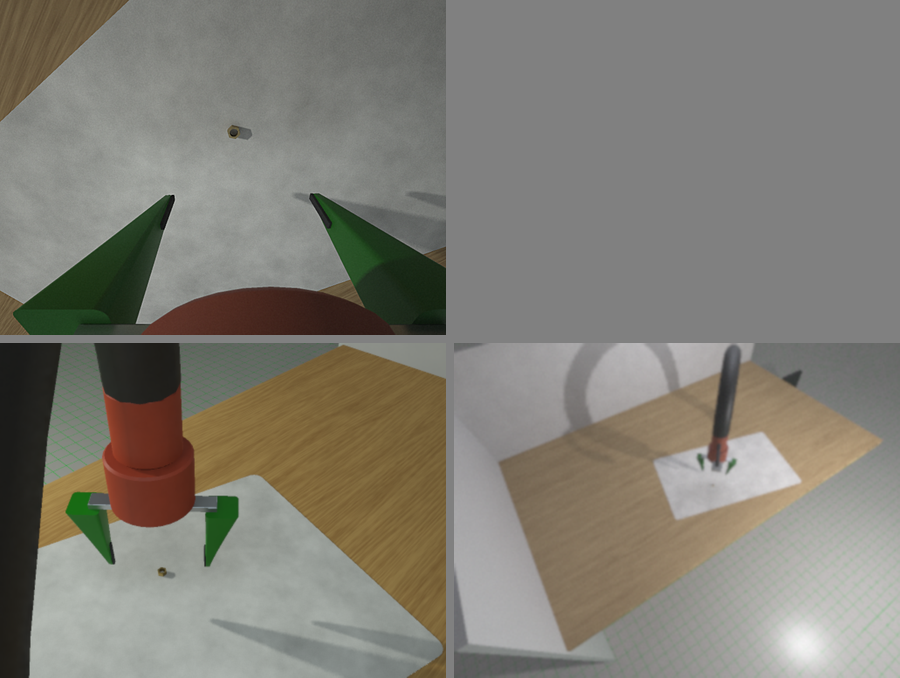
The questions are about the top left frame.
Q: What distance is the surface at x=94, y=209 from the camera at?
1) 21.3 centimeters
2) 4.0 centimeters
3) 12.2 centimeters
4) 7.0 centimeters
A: 1)
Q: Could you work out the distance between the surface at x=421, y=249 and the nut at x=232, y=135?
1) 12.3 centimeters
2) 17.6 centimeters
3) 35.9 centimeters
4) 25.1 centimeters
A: 4)
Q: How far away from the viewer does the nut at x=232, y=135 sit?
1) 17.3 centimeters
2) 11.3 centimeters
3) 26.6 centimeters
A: 1)
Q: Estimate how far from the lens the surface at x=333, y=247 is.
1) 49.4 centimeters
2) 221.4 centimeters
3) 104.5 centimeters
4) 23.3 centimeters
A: 4)
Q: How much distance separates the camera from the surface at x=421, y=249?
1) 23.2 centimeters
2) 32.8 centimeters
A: 1)
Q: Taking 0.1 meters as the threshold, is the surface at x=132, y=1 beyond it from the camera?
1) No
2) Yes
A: 2)
